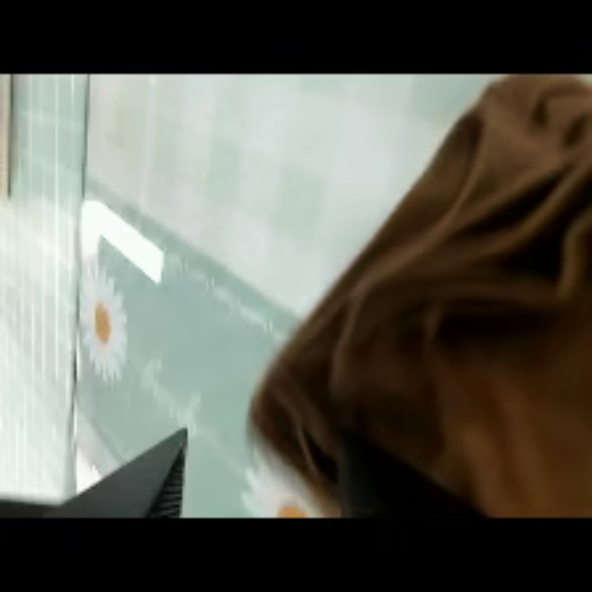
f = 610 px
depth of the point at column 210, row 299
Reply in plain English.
Roughly 40.8 centimetres.
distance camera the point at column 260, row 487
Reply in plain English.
Depth: 39.1 centimetres.
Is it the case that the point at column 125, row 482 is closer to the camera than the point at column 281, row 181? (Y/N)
Y
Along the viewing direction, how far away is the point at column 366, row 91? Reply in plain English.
Depth: 26.3 centimetres.
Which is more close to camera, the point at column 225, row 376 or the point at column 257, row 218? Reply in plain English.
That's the point at column 257, row 218.
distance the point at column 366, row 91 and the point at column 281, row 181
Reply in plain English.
It comes to 7.2 centimetres.
